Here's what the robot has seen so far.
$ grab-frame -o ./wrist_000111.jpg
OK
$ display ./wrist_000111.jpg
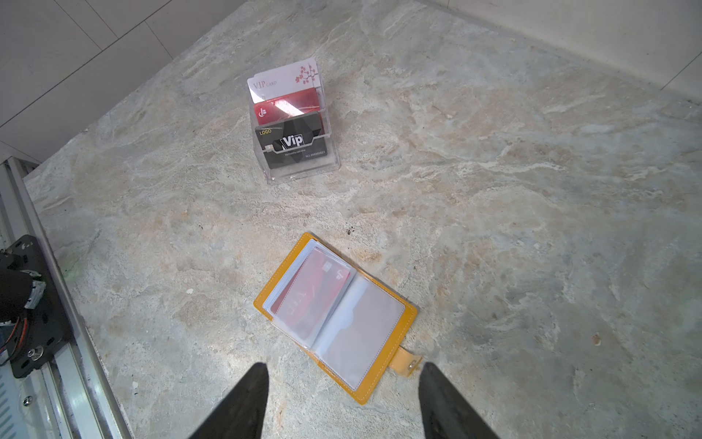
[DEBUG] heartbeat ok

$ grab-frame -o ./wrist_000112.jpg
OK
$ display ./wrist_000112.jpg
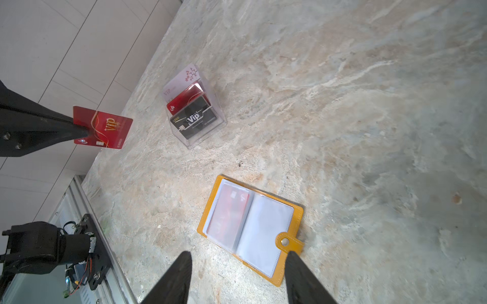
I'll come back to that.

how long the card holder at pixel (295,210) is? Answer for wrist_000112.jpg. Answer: 17.1 centimeters
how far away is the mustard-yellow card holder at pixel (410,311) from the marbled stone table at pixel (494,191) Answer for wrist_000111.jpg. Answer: 17.4 centimeters
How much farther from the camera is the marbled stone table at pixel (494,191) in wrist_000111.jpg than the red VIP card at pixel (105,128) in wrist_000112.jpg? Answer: 8.4 centimeters
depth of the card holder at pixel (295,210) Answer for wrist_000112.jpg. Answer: 24.3 centimeters
